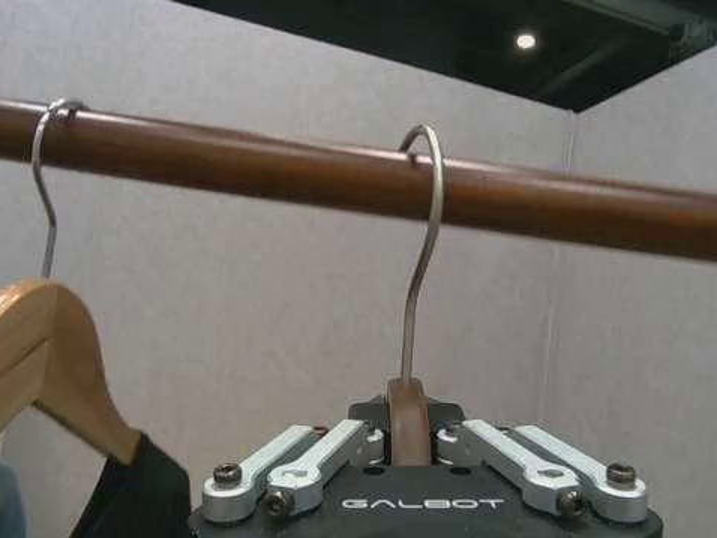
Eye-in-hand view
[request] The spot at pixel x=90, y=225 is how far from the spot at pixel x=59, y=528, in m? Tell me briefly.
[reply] My estimate is 0.91m.
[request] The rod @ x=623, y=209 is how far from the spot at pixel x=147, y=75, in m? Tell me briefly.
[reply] My estimate is 1.87m.
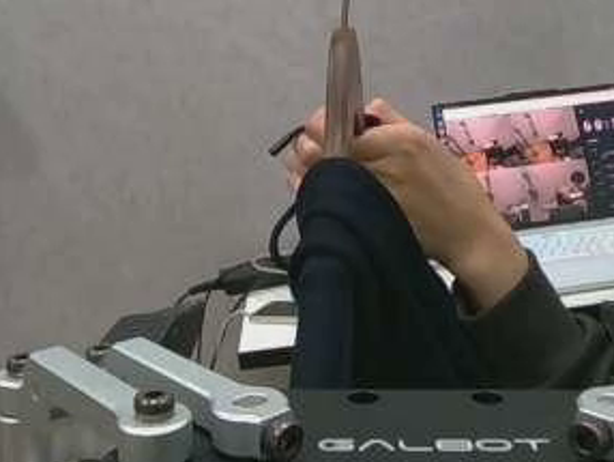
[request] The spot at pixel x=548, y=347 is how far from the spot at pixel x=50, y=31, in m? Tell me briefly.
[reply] My estimate is 1.25m.
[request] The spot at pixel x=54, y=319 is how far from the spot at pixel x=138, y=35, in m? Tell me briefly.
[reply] My estimate is 0.55m.
